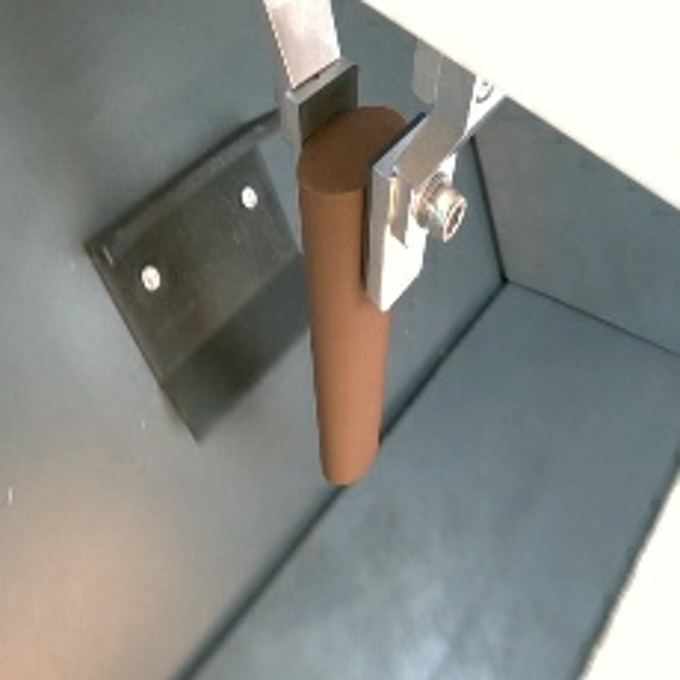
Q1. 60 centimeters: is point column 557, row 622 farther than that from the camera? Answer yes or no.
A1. No.

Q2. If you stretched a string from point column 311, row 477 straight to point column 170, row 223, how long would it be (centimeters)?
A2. About 18.6 centimeters, straight-line.

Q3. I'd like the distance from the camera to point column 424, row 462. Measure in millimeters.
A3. Around 402 millimeters.

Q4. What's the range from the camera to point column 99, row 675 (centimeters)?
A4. Looks like 29.4 centimeters.

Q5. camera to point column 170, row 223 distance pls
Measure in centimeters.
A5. Roughly 28.3 centimeters from the viewpoint.

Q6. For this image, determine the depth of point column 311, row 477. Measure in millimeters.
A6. 376 millimeters from the camera.

